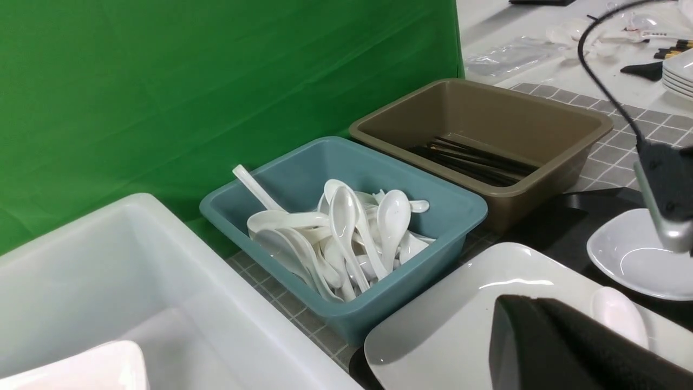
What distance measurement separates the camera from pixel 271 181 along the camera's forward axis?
2.265 feet

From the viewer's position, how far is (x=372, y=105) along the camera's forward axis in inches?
31.58

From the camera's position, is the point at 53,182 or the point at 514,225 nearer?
the point at 53,182

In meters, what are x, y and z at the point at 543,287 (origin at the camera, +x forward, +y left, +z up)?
(0.520, -0.207, -0.092)

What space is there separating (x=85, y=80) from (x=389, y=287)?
378 mm

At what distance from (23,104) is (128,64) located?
109 millimetres

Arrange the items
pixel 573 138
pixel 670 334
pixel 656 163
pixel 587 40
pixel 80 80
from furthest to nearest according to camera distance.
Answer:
pixel 587 40
pixel 573 138
pixel 80 80
pixel 670 334
pixel 656 163

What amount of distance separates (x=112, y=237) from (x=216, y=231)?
0.470 feet

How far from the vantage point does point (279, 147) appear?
0.706 meters

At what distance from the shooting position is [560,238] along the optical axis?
1.893ft

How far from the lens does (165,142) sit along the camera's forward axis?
1.942 feet

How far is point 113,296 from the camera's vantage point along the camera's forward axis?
56.6cm

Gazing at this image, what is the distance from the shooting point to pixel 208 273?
1.405 feet

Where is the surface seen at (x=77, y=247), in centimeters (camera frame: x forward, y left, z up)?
(52.4, 28.9, -4.9)

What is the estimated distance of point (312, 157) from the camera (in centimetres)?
72.7

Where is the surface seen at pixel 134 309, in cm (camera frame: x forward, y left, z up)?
(58.7, 25.5, -13.0)

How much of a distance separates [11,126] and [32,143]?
25 millimetres

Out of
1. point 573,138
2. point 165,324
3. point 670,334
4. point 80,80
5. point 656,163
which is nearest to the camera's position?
point 656,163

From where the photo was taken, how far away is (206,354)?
53.8 centimetres

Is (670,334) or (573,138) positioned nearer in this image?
(670,334)

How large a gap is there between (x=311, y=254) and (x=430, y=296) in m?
0.147

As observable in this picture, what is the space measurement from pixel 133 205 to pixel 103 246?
0.055 m

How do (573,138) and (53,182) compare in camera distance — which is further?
(573,138)
